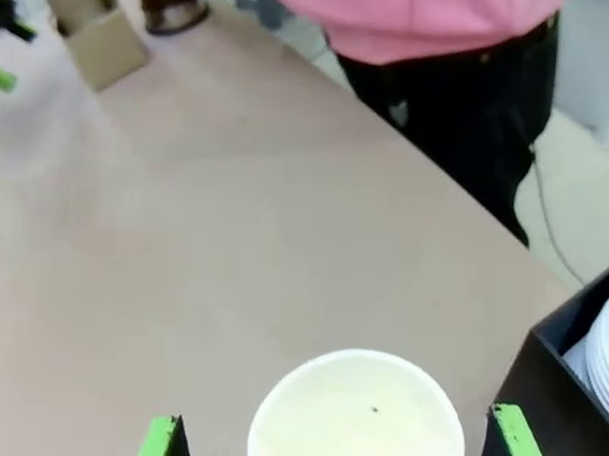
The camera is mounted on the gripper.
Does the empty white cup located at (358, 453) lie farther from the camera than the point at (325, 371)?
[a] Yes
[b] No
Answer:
[a] Yes
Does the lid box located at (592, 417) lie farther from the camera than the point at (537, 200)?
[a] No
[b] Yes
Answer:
[a] No
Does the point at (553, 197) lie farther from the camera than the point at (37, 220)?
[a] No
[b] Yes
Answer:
[b] Yes
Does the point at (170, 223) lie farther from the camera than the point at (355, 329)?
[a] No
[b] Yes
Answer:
[b] Yes
